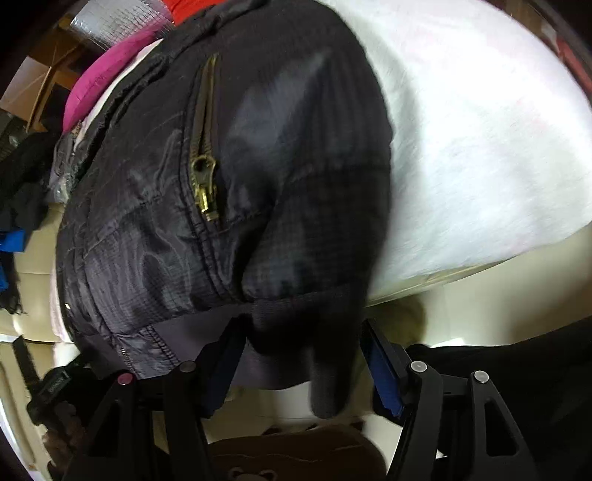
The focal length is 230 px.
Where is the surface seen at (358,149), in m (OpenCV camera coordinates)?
(0.023, -0.035, 0.079)

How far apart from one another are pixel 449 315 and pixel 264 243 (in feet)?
1.580

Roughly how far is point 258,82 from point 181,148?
0.053m

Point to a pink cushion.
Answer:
(99, 84)

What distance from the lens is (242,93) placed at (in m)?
0.099

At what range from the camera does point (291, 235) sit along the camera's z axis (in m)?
0.088

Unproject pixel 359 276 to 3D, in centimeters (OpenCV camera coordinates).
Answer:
(2.6, 1.4, 8.9)

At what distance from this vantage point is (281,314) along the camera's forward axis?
9.8 centimetres

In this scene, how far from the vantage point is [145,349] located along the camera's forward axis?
0.144 m

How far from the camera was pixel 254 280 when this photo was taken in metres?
0.094

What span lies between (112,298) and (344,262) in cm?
17.5

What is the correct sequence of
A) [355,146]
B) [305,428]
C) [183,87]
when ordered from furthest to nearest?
[305,428]
[183,87]
[355,146]

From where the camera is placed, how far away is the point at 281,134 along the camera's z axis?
92mm

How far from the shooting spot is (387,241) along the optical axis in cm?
9.9

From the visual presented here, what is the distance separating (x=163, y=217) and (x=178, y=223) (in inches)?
0.49

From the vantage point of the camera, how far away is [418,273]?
0.103 metres

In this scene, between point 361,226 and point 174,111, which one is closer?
point 361,226

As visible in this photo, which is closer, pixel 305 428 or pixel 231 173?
pixel 231 173

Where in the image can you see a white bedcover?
(482, 147)

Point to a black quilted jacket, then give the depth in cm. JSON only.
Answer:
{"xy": [155, 229], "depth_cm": 10.9}
